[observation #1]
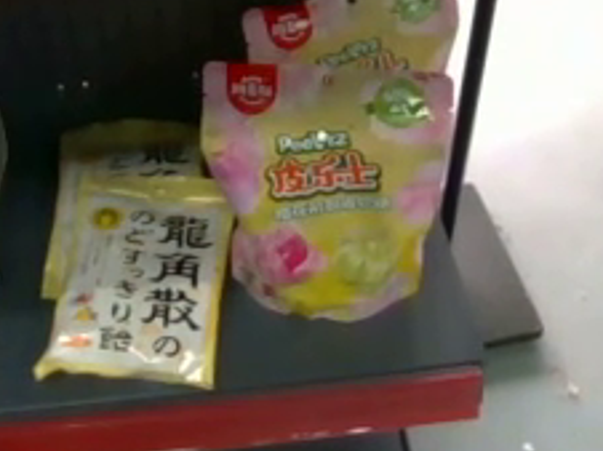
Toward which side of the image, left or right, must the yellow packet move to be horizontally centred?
right
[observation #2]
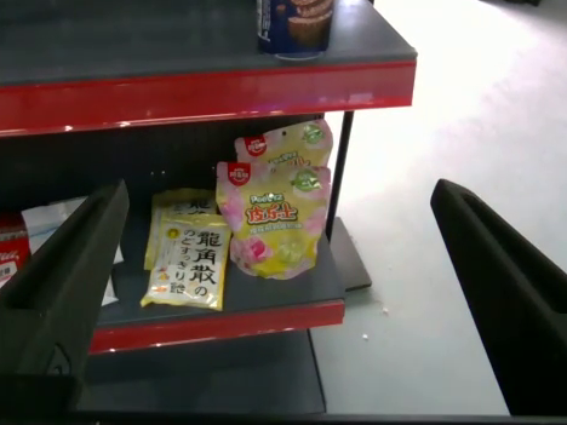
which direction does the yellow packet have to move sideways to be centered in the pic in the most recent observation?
right
